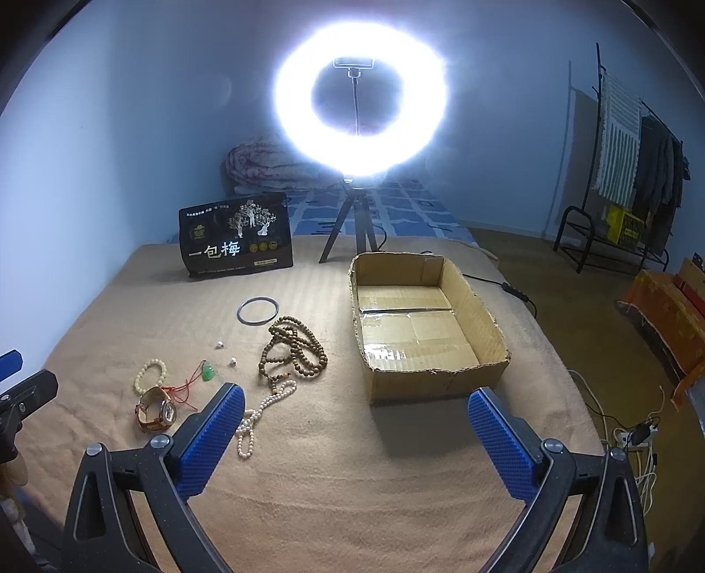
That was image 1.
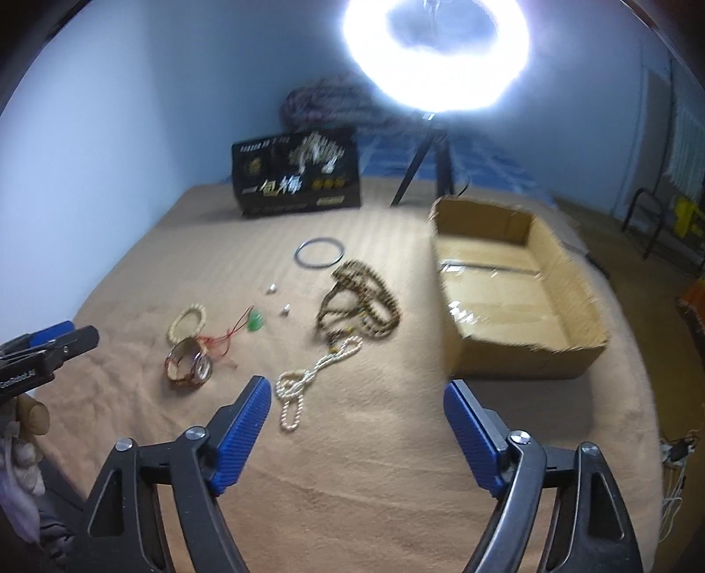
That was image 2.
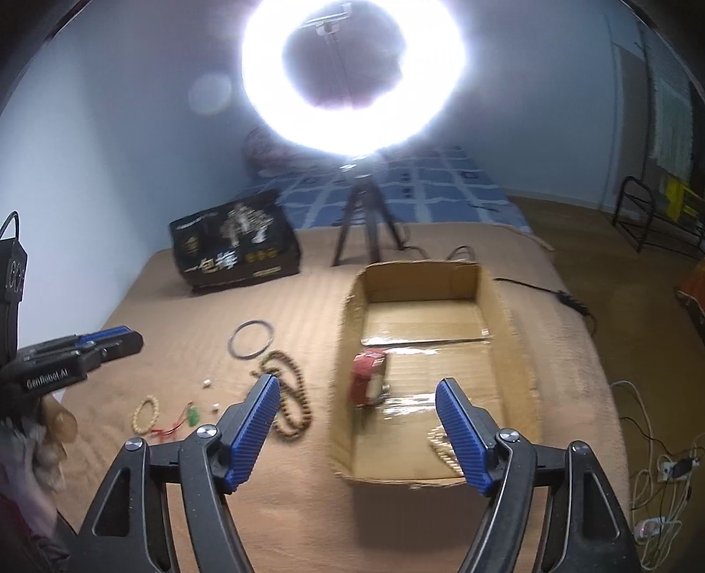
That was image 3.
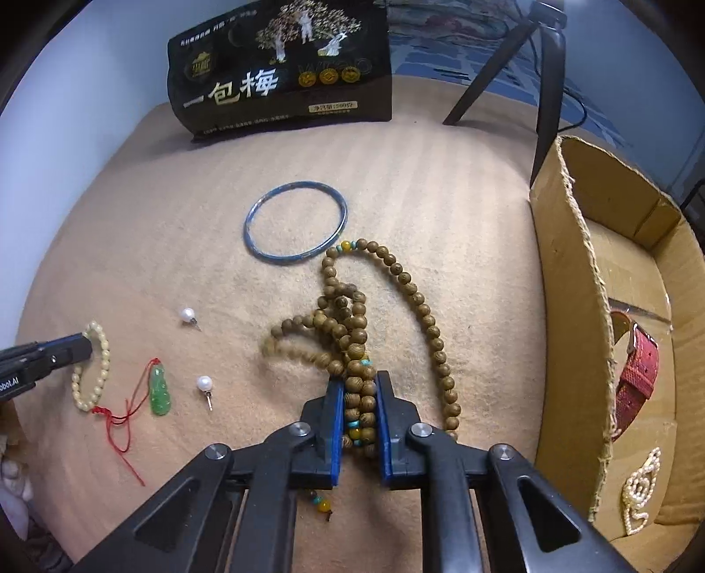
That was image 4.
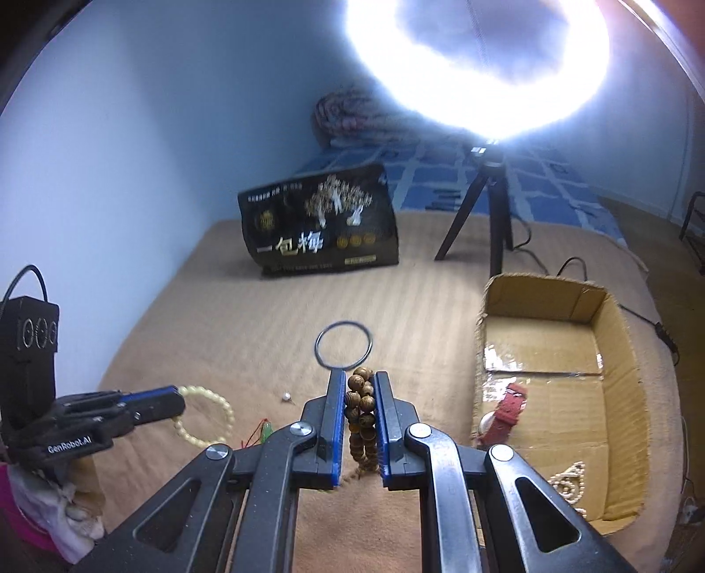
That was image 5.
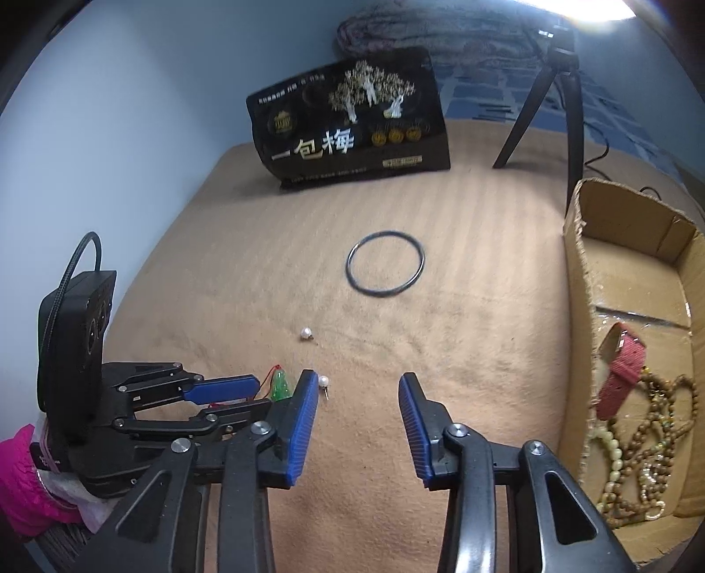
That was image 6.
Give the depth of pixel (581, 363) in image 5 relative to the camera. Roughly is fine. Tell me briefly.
About 0.22 metres from the camera.
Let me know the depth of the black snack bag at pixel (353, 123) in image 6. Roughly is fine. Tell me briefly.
That's 0.26 metres.
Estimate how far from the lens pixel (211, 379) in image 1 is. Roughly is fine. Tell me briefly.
About 0.31 metres.
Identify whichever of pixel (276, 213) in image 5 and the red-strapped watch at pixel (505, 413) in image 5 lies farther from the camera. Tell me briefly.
Pixel (276, 213) in image 5 is farther.
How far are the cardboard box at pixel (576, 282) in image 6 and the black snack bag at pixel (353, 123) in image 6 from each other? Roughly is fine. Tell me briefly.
roughly 0.27 metres
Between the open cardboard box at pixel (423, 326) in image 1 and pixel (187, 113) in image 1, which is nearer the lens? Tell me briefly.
The open cardboard box at pixel (423, 326) in image 1, I think.
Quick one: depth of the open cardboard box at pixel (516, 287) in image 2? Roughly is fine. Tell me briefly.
Estimated at 0.31 metres.
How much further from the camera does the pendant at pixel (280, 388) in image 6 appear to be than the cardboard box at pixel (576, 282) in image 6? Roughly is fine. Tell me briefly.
0.07 metres behind.
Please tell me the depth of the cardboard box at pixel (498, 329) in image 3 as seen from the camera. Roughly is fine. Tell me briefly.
I'd estimate 0.28 metres.
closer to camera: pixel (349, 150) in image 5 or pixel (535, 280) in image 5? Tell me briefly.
Pixel (535, 280) in image 5 is in front.
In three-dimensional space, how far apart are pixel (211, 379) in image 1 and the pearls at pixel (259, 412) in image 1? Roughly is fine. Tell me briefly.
It's about 0.09 metres.
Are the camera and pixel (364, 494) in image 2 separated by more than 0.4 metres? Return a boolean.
False
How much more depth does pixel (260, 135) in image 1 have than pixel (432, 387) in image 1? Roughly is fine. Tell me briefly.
I'd say 0.73 metres.
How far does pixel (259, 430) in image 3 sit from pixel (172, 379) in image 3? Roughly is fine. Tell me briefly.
approx 0.35 metres
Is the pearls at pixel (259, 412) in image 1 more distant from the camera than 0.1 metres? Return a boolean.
True
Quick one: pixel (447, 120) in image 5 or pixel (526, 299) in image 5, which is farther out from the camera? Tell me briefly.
Pixel (526, 299) in image 5 is further away.
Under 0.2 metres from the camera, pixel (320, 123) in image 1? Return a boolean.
False
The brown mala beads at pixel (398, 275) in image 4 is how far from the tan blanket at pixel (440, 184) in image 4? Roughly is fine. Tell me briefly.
0.09 metres
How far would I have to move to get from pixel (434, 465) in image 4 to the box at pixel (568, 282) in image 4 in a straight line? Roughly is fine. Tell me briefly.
About 0.10 metres, straight-line.
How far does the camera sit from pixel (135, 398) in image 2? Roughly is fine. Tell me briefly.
It's 0.23 metres away.
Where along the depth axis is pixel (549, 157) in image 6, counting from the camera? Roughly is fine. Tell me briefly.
It's about 0.25 metres away.
